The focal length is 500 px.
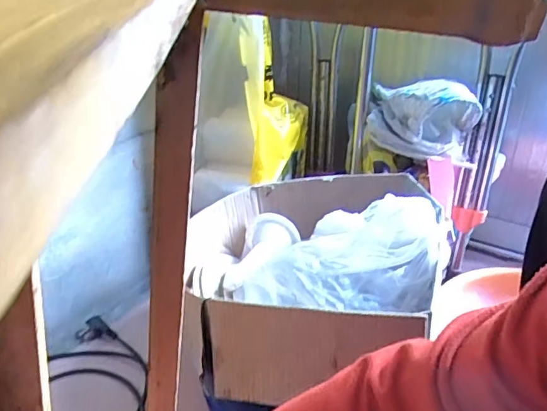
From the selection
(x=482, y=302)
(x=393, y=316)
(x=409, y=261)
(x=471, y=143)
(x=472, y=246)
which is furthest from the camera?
(x=472, y=246)

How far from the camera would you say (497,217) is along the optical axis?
3.576 feet

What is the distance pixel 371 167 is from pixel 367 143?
0.163 feet

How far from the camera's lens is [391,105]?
91.0cm

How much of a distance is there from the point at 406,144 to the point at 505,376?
678mm

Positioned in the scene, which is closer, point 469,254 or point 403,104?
point 403,104

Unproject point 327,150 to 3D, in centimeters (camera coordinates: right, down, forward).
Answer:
(13.2, -13.3, 121.4)

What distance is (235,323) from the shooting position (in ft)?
1.864

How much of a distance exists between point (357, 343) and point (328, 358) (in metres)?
0.039

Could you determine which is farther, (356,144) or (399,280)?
(356,144)

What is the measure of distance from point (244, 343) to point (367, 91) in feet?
1.909

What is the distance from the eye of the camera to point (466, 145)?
0.922 m

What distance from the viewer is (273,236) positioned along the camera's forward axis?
2.659 feet

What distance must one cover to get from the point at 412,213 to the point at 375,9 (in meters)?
0.441

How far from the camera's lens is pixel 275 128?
35.72 inches

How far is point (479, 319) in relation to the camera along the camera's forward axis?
0.991ft

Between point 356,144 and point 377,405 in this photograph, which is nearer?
point 377,405

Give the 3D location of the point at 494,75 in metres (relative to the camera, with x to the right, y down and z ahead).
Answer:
(0.388, -0.228, 0.873)

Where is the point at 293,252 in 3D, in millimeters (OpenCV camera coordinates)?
(28, 65, 690)

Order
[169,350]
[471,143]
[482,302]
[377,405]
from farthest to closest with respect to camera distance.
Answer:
[471,143] > [482,302] > [169,350] > [377,405]

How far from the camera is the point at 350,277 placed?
0.662 m

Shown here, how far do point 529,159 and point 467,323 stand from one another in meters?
0.857

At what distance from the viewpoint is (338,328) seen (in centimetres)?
53.5
